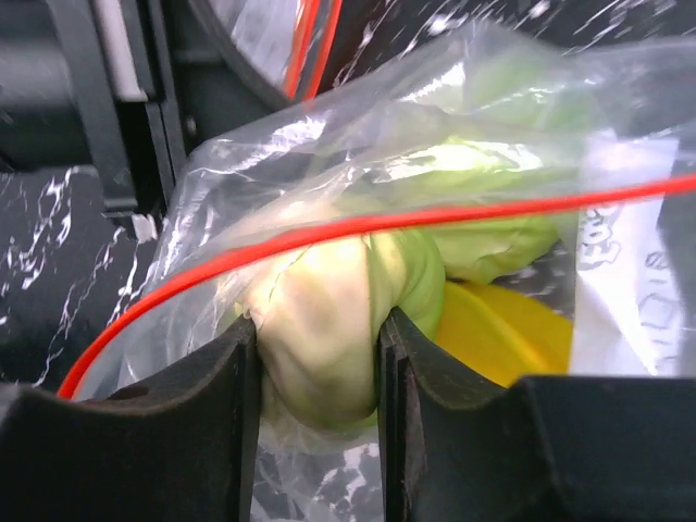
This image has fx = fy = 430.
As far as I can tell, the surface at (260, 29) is 30.2 cm from the camera.
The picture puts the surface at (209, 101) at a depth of 15.5 cm.
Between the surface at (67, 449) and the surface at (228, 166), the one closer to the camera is the surface at (67, 449).
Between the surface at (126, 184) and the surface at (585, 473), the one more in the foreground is the surface at (585, 473).
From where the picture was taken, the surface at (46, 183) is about 36.5 cm away.
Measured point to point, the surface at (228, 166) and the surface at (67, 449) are 13.9 cm apart.
